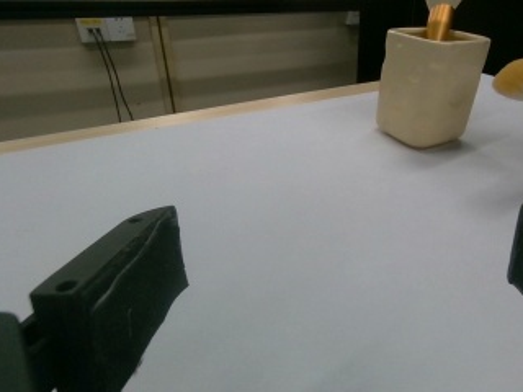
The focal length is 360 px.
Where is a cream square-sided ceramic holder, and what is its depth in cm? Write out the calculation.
Position in the image: (432, 69)
Endpoints: (421, 148), (438, 41)
Span in pixels = √((438 − 421)² + (148 − 41)²) = 108 px
True span ≈ 10.3 cm
Depth = focal length × true span ÷ span in pixels = 360 × 10.3 ÷ 108 = 34.3 cm
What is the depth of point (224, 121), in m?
0.425
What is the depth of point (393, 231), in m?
0.261
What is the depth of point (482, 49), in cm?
33.8
